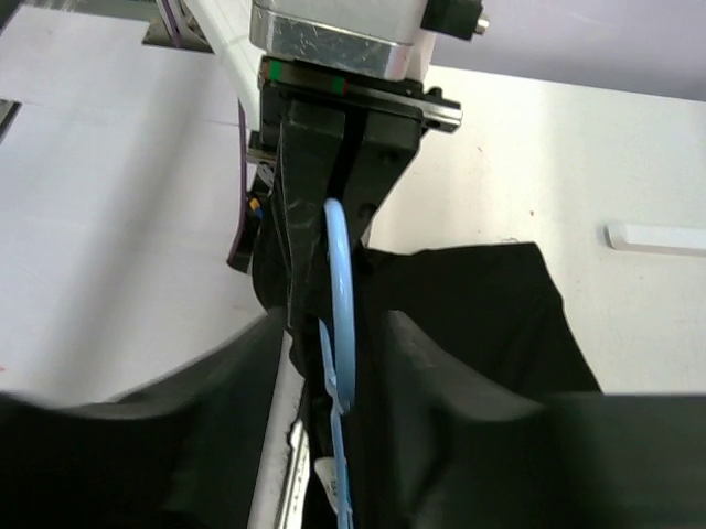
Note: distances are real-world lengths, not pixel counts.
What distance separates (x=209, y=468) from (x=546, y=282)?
52.8 centimetres

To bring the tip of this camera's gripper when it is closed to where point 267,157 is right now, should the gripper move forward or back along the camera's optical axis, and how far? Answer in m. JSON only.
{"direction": "forward", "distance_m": 0.079}

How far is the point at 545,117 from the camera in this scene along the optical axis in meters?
0.642

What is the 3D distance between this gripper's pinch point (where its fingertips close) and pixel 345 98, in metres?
0.079

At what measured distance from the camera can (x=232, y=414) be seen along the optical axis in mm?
82

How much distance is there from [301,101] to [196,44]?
2.184 ft

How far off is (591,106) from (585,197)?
0.174 metres

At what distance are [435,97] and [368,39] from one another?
0.066 metres

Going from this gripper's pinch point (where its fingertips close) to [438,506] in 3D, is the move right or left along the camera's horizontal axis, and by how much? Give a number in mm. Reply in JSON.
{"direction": "right", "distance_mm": 21}

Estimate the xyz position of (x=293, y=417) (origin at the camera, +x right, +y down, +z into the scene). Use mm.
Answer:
(-64, 157, 462)

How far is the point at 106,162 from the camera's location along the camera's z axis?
0.601 meters

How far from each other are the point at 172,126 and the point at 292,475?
506mm

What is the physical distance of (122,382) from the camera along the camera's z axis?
476 millimetres

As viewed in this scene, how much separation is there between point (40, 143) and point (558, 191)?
735 mm

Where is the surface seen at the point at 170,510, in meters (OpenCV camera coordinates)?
(-0.026, 0.035, 0.062)

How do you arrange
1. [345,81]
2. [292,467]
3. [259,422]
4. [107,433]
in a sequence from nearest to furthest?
[107,433]
[259,422]
[345,81]
[292,467]

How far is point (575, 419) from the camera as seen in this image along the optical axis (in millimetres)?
35

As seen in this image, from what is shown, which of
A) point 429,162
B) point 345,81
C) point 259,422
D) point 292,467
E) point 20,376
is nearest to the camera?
point 259,422

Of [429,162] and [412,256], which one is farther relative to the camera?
[429,162]

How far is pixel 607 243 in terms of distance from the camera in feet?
1.819

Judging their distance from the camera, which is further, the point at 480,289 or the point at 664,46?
the point at 664,46

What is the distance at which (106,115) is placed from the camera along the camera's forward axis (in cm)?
63.6

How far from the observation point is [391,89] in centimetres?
16.1

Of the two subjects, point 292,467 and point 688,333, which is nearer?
point 292,467

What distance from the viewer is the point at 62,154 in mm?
606

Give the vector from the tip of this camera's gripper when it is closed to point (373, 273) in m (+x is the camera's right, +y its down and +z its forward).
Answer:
(0.031, -0.013, 0.382)

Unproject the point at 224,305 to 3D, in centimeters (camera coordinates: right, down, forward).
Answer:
(-15.3, 4.1, 51.3)
